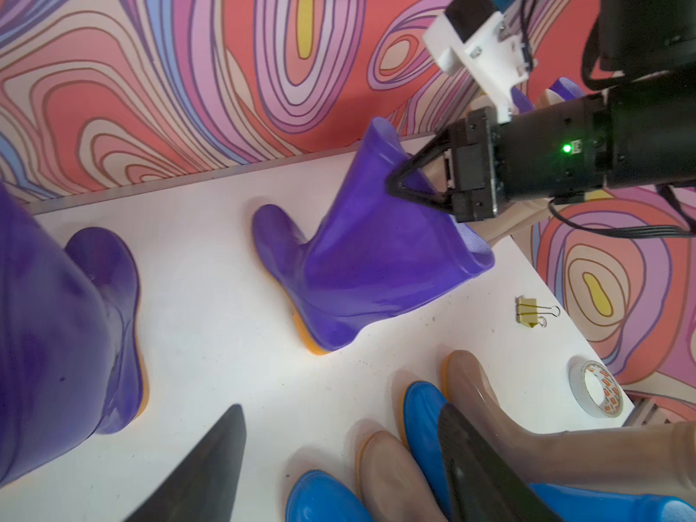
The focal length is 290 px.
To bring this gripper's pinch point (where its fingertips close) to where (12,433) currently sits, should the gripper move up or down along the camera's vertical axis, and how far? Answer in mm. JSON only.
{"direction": "down", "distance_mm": 23}

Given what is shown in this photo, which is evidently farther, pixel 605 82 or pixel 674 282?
pixel 674 282

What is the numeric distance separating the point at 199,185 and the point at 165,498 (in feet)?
1.714

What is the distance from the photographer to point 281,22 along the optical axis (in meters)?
0.407

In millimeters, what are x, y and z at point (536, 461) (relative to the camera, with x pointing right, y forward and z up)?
(219, 349, -219)

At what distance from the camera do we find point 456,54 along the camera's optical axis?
0.715 ft

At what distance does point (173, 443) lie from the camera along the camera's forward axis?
1.133 feet

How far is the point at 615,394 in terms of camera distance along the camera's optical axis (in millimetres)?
569

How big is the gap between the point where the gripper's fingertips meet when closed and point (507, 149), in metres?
0.197

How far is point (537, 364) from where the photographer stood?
56.3 centimetres

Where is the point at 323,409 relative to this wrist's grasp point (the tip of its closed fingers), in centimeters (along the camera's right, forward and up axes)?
(-3.2, 31.7, -14.6)

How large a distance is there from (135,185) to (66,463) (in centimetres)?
37.0

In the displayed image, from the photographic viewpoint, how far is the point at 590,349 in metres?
0.622

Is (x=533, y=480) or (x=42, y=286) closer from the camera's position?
(x=42, y=286)

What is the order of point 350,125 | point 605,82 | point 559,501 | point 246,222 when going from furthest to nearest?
point 350,125 → point 246,222 → point 559,501 → point 605,82

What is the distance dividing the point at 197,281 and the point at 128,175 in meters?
0.211

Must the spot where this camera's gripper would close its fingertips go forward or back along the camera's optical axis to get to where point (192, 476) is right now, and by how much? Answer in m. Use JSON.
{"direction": "back", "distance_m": 0.031}

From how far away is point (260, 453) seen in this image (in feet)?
1.209

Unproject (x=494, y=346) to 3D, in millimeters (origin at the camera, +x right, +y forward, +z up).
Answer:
(270, 551, -148)

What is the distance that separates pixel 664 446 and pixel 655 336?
467mm

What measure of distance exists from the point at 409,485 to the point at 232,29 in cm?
59.2

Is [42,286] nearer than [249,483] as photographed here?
Yes

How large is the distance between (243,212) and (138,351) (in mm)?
247

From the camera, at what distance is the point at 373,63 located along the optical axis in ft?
1.786

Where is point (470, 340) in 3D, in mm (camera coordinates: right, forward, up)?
(222, 540, -134)

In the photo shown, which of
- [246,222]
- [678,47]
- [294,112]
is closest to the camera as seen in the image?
[678,47]

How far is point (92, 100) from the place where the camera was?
364 mm
